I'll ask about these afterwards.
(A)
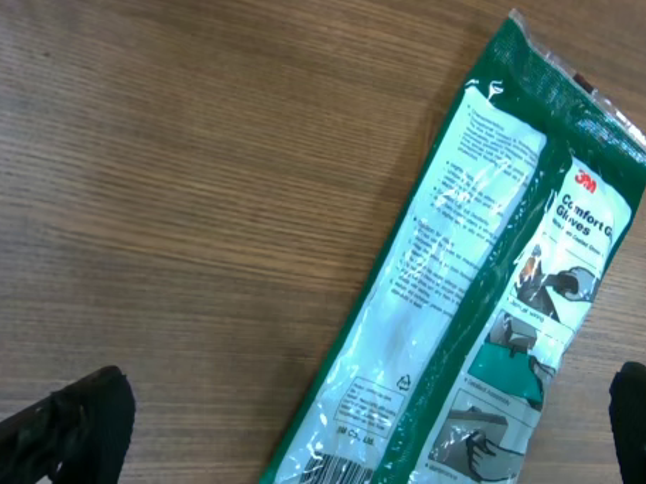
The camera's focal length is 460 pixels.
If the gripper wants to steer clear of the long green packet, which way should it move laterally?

left

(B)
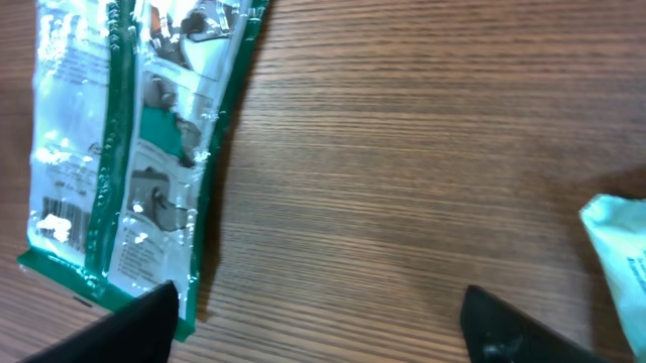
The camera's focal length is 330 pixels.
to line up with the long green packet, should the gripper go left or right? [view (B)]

left

